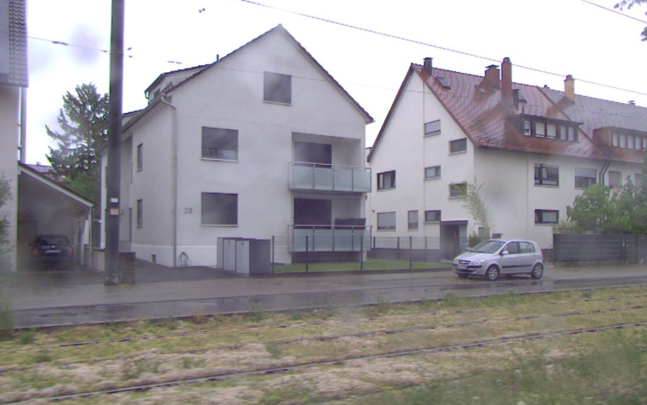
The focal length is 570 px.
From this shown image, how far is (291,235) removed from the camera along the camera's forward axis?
87.1 feet

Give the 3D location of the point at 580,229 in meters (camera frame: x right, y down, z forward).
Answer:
(13.67, 1.40, 29.98)

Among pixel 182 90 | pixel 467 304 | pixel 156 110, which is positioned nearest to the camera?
pixel 467 304

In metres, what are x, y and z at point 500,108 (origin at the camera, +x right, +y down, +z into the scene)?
(11.42, -5.79, 36.75)

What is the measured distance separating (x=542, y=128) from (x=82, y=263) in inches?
1106

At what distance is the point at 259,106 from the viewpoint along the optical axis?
2663 cm

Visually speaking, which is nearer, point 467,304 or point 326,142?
point 467,304

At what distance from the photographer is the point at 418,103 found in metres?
36.8

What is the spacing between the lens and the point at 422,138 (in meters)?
36.5

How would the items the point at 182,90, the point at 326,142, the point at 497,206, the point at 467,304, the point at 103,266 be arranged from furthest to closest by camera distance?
the point at 497,206 > the point at 326,142 > the point at 182,90 > the point at 103,266 > the point at 467,304

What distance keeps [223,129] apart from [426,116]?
50.1ft

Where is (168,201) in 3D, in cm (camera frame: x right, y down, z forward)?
(-660, -3, 2437)

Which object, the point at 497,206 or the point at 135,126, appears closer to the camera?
the point at 135,126

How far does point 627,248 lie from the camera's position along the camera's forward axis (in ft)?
104

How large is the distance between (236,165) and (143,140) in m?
6.02

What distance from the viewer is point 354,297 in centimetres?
1173

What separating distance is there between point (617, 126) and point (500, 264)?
994 inches

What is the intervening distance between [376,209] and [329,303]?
29.4 metres

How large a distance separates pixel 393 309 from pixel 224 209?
15199 mm

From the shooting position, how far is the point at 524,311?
37.5 ft

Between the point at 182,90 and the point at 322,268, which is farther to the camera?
the point at 182,90

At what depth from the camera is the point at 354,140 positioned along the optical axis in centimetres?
2971

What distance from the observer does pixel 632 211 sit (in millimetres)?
33310
